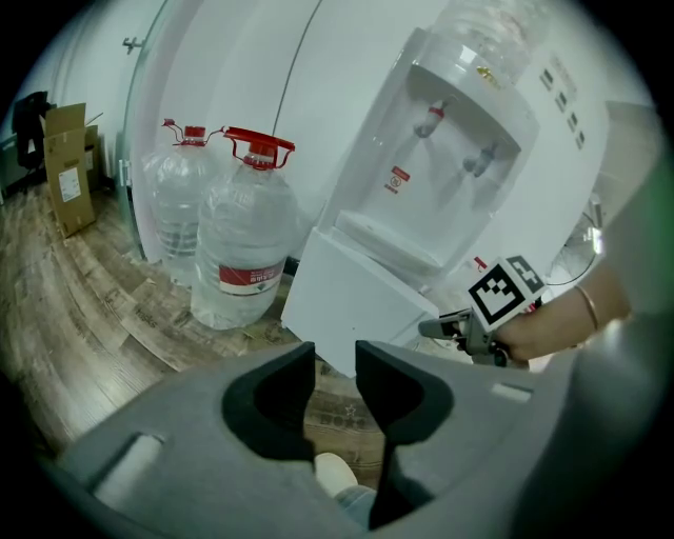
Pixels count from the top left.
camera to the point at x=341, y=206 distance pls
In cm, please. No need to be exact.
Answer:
28 centimeters.
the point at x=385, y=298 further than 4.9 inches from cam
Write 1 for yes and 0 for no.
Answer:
1
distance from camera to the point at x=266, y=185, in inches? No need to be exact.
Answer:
11 inches.
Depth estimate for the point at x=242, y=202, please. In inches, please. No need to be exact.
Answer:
11 inches.
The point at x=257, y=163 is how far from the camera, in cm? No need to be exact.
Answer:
28 centimeters.
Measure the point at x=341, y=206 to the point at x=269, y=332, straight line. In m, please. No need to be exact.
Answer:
0.47 meters.
